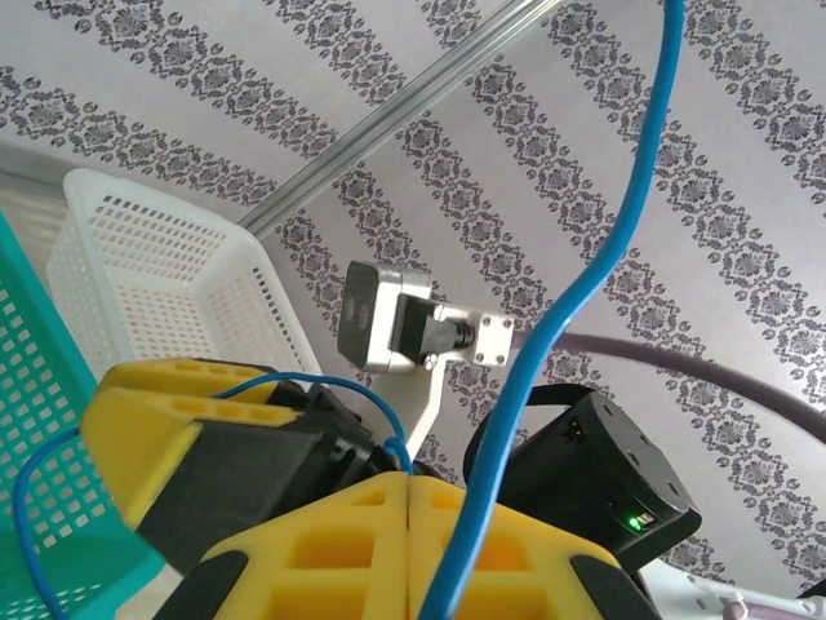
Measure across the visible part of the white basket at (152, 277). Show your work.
Actual span: about 24.4 cm
Edge pixels: (47, 274), (272, 268)
Apparent span = sqrt((272 - 47)^2 + (274 - 268)^2) = 225 px
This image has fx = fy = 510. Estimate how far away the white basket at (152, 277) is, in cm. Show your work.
Distance from the camera = focal length * actual span / apparent span = 510 * 24.4 / 225 = 55.3 cm
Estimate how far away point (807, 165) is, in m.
0.633
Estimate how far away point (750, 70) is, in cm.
65.1
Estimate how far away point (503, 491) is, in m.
0.208
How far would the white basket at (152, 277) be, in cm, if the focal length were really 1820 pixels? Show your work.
Distance from the camera = focal length * actual span / apparent span = 1820 * 24.4 / 225 = 197.4 cm
